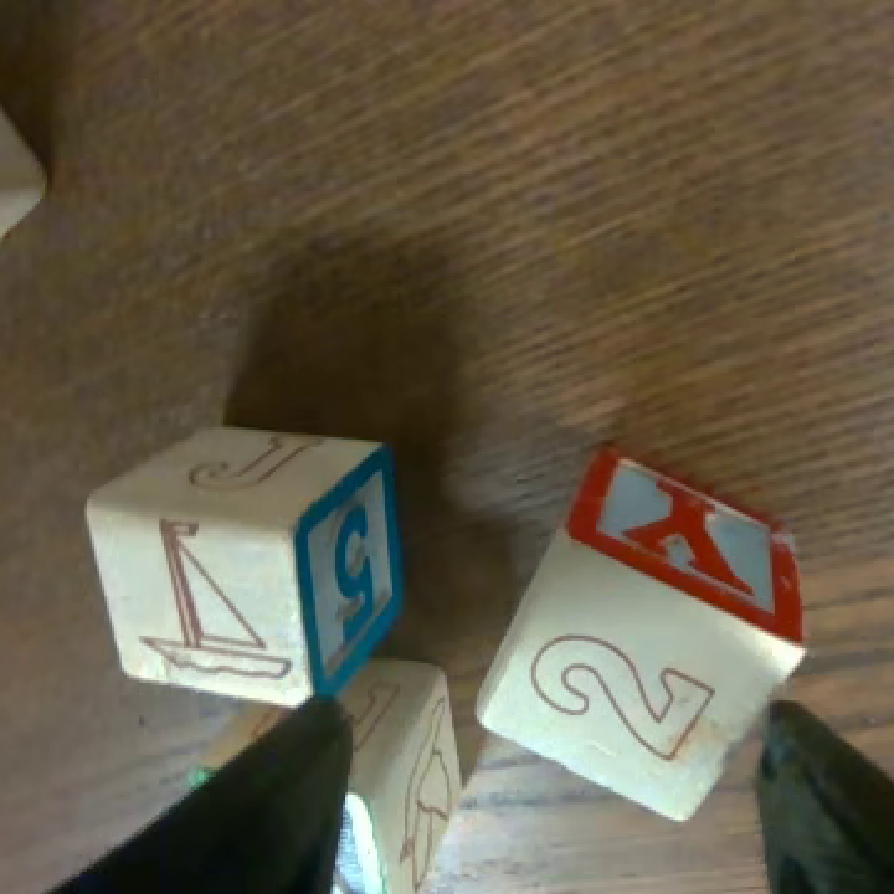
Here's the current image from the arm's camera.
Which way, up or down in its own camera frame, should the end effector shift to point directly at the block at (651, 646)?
Up.
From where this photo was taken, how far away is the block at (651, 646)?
~9.2 cm.
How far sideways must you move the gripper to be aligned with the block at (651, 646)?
Right by 1.2 cm.
